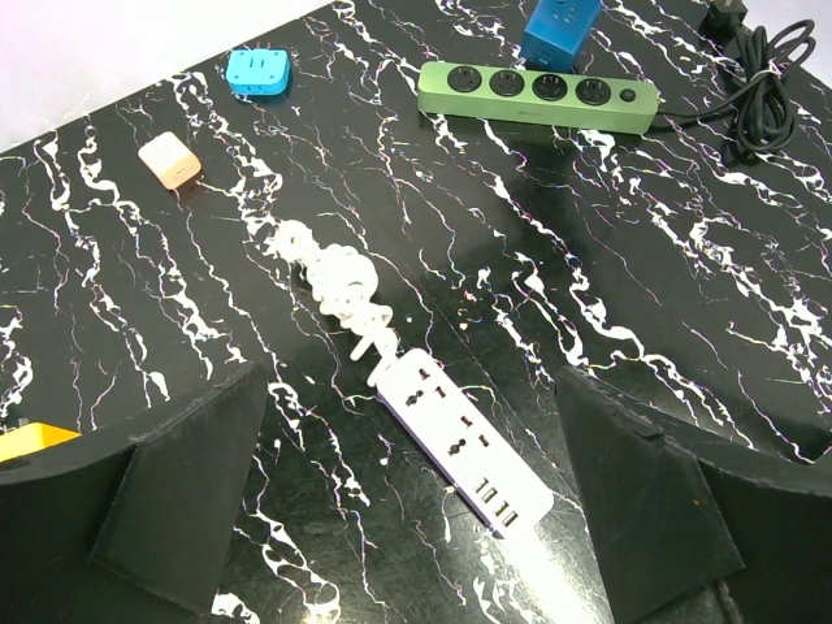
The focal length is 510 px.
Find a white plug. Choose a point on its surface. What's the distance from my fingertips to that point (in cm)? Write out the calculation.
Where the fingertips would meet: pixel (411, 382), depth: about 14.9 cm
White plug: pixel (486, 471), depth: about 37.8 cm
Ahead = object depth - fingertip depth = 37.8 - 14.9 = 22.9 cm
Right of the fingertips: about 5.3 cm
Down from the fingertips: about 9.6 cm
Total distance = sqrt(ahead^2 + right^2 + down^2) = sqrt(22.9^2 + 5.3^2 + 9.6^2) = 25.4 cm
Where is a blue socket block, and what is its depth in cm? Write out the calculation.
Position in the image: (258, 72)
Edge pixels: (226, 72), (289, 72)
Size in the image = 289 - 226 = 63 px
True size: about 7.1 cm
Distance = focal length * true size / size in the image = 510 * 7.1 / 63 = 57.5 cm
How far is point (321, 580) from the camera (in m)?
0.38
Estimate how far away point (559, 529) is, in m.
0.39
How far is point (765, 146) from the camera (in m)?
0.52
